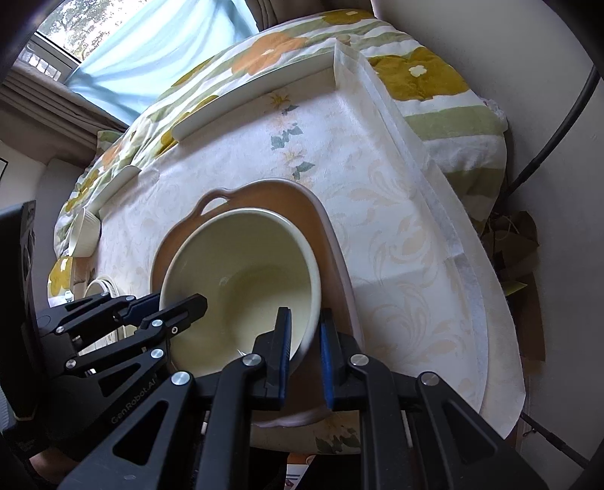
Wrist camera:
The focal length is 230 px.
Relative to the camera, pixel [151, 92] sits at a depth of 917 millimeters.
The scene depth at pixel [452, 250] is 121 millimeters.
Pixel [282, 208] appears at a camera distance of 131 millimeters.
Of pixel [165, 305] and pixel [158, 181], the lower depth value goes to pixel [165, 305].
The estimated distance from pixel [165, 305] to pixel [158, 181] is 242 millimeters.
Pixel [452, 250] and pixel [423, 300] are 40 millimeters apart.
The distance from pixel [398, 347] to pixel [282, 208] is 118 millimeters.
